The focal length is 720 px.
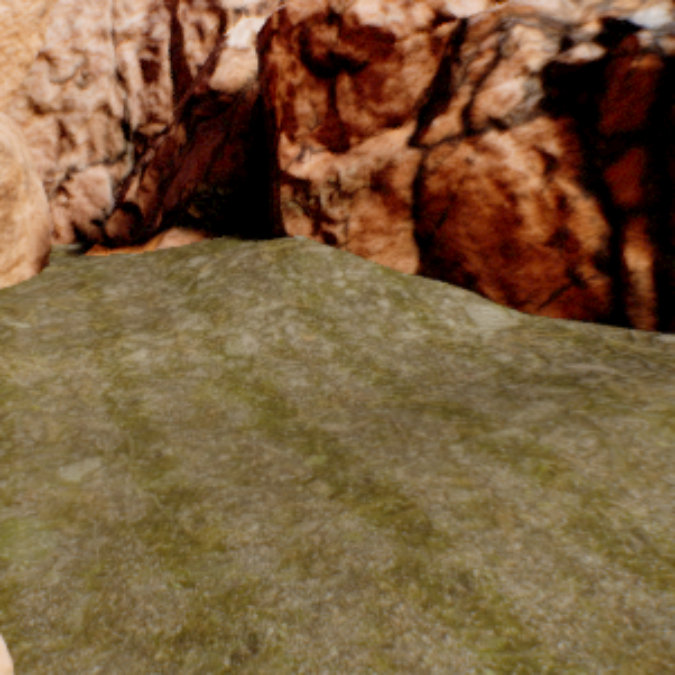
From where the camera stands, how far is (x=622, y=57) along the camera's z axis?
21.7 meters

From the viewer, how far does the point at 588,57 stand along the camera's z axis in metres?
22.3

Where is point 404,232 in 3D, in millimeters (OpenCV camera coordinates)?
(2173, -3633, 24793)

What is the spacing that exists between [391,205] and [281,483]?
46.0 ft

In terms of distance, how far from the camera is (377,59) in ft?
88.3

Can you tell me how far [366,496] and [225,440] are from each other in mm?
3885

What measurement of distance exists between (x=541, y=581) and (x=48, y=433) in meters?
10.2

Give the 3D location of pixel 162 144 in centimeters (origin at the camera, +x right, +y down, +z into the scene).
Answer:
(-986, -1084, 3872)

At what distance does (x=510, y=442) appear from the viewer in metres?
14.5

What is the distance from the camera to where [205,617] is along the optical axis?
973 cm

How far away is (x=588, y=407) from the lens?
52.1ft

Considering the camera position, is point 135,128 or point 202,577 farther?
point 135,128

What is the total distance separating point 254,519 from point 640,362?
36.7 feet

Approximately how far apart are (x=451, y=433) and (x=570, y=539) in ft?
11.9

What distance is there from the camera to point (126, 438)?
15172mm

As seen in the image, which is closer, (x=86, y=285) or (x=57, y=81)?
(x=86, y=285)

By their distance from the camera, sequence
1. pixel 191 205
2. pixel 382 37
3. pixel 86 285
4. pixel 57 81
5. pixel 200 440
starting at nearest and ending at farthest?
pixel 200 440, pixel 86 285, pixel 382 37, pixel 191 205, pixel 57 81

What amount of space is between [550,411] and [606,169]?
32.0ft

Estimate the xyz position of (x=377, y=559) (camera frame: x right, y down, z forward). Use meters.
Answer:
(0.53, 3.23, 10.92)

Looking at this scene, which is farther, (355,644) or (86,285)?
(86,285)

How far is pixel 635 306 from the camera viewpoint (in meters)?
22.1

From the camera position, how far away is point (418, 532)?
1159 cm

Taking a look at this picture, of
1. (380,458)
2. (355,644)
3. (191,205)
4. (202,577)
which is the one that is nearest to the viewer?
(355,644)
